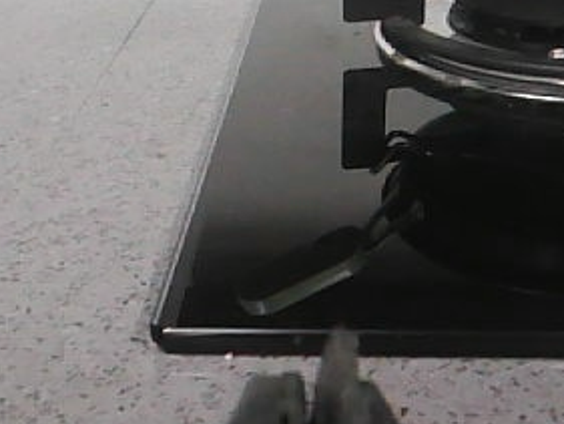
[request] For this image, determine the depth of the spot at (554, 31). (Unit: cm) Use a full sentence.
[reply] The spot at (554, 31) lies at roughly 38.9 cm from the camera.
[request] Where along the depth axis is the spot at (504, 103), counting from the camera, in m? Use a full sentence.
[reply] Along the camera's viewing axis, the spot at (504, 103) is 0.371 m out.
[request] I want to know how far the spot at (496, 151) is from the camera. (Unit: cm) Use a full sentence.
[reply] The distance between the lens and the spot at (496, 151) is 33.7 cm.
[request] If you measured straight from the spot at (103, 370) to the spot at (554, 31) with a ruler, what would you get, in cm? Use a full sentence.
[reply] The straight-line distance between the spot at (103, 370) and the spot at (554, 31) is 23.9 cm.
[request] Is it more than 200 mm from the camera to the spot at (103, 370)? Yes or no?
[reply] yes
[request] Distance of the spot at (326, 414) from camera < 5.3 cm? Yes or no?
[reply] no
